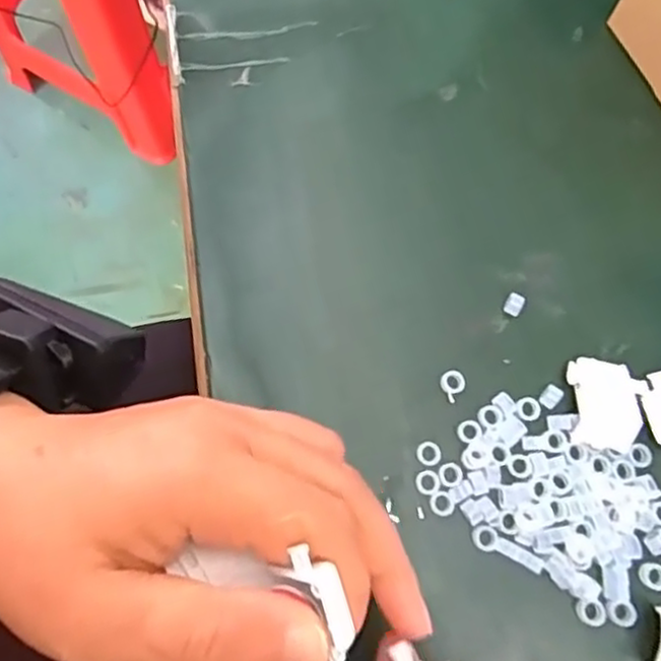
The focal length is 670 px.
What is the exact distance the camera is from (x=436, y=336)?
0.290 metres

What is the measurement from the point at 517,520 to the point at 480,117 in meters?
0.175

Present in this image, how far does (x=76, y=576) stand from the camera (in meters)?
0.183

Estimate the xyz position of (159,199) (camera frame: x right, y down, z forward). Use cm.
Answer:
(-28.9, -22.6, 110.6)

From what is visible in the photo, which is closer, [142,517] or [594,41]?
[142,517]

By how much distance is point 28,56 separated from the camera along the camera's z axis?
3.173ft

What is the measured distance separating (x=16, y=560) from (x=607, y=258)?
9.91 inches

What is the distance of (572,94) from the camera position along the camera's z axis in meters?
0.316

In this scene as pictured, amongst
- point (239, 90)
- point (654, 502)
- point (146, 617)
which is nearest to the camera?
point (146, 617)

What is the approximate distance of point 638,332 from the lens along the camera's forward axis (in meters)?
0.295

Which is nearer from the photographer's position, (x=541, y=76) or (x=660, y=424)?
(x=660, y=424)

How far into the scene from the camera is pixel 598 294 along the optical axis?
11.67 inches

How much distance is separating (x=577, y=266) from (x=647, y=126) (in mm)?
83

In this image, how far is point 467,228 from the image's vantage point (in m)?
0.303

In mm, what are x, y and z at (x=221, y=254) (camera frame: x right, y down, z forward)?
(-47, -34, 287)

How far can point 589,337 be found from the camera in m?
0.292

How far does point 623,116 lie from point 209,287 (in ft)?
0.694

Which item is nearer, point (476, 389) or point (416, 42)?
point (476, 389)

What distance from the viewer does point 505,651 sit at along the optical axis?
0.877ft

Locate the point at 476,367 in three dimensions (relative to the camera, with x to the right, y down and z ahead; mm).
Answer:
(59, 13, 287)

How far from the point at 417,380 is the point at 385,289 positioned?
0.132 ft

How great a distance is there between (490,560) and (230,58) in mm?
245

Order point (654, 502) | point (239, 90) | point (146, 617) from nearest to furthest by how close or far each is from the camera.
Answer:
1. point (146, 617)
2. point (654, 502)
3. point (239, 90)
